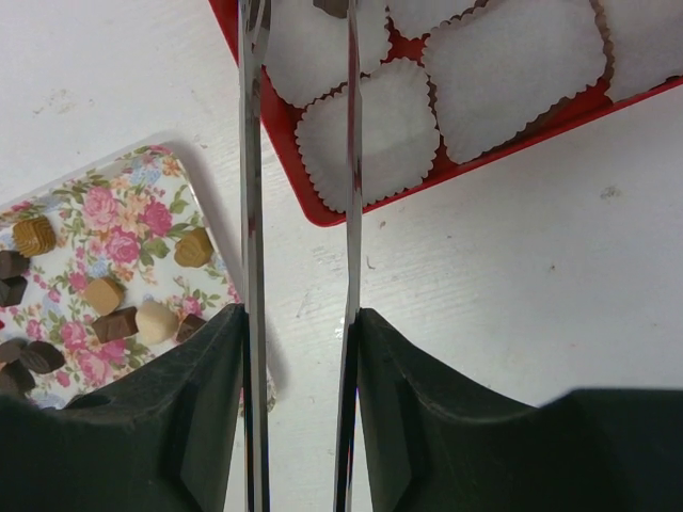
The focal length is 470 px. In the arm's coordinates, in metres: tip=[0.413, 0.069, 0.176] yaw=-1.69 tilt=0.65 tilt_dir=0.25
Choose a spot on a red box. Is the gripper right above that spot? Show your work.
Red box: pixel (589, 106)
Spot straight below the gripper: (369, 217)
Error right in the image ≈ 0.115 m
Error up in the image ≈ 0.069 m
Image right, in the arm's axes = (cos(yaw), sin(yaw)) = (cos(-1.69), sin(-1.69)) = (-0.119, -0.993)
Image up, in the arm's axes = (-sin(yaw), cos(yaw)) = (0.993, -0.119)
Move = error right · image right + error up · image up = 0.115 · (-0.119, -0.993) + 0.069 · (0.993, -0.119) = (0.055, -0.122) m
Goal = tip + move = (0.413, 0.069) + (0.055, -0.122) = (0.468, -0.053) m
Length of the move = √(0.055² + (-0.122)²) = 0.134 m
Lined up (within 0.02 m)? 0.134 ≥ 0.02, so no
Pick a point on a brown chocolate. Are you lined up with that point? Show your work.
Brown chocolate: pixel (114, 325)
Spot straight below the gripper: (369, 217)
Error right in the image ≈ -0.191 m
Error up in the image ≈ -0.091 m
Image right, in the arm's axes = (cos(yaw), sin(yaw)) = (cos(-1.69), sin(-1.69)) = (-0.119, -0.993)
Image up, in the arm's axes = (-sin(yaw), cos(yaw)) = (0.993, -0.119)
Move = error right · image right + error up · image up = -0.191 · (-0.119, -0.993) + (-0.091) · (0.993, -0.119) = (-0.068, 0.200) m
Goal = tip + move = (0.413, 0.069) + (-0.068, 0.200) = (0.345, 0.269) m
Length of the move = √((-0.068)² + 0.200²) = 0.211 m
Lined up (within 0.02 m)? 0.211 ≥ 0.02, so no
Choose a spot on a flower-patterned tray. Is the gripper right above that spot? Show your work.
Flower-patterned tray: pixel (121, 210)
Spot straight below the gripper: (369, 217)
Error right in the image ≈ -0.185 m
Error up in the image ≈ -0.004 m
Image right, in the arm's axes = (cos(yaw), sin(yaw)) = (cos(-1.69), sin(-1.69)) = (-0.119, -0.993)
Image up, in the arm's axes = (-sin(yaw), cos(yaw)) = (0.993, -0.119)
Move = error right · image right + error up · image up = -0.185 · (-0.119, -0.993) + (-0.004) · (0.993, -0.119) = (0.018, 0.184) m
Goal = tip + move = (0.413, 0.069) + (0.018, 0.184) = (0.431, 0.253) m
Length of the move = √(0.018² + 0.184²) = 0.185 m
Lined up (within 0.02 m)? 0.185 ≥ 0.02, so no
